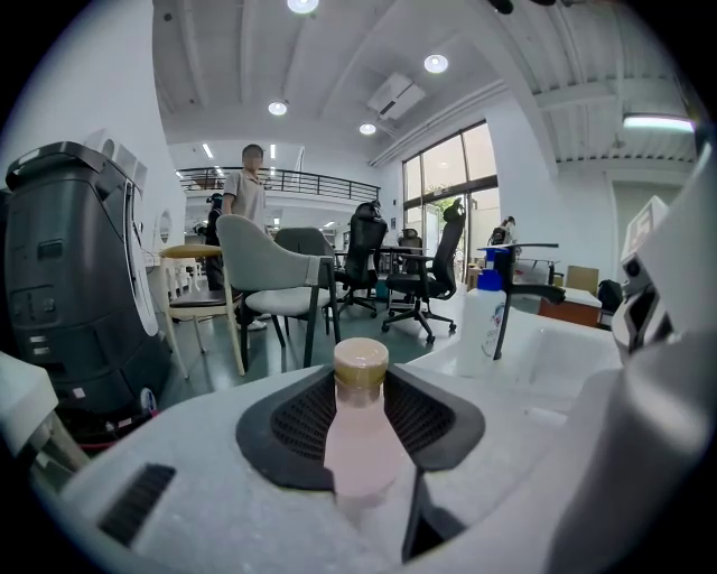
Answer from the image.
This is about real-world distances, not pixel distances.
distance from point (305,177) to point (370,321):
603cm.
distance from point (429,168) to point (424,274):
571cm.
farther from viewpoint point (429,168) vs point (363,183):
Point (363,183).
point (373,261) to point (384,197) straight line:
609cm.
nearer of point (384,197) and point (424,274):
Point (424,274).
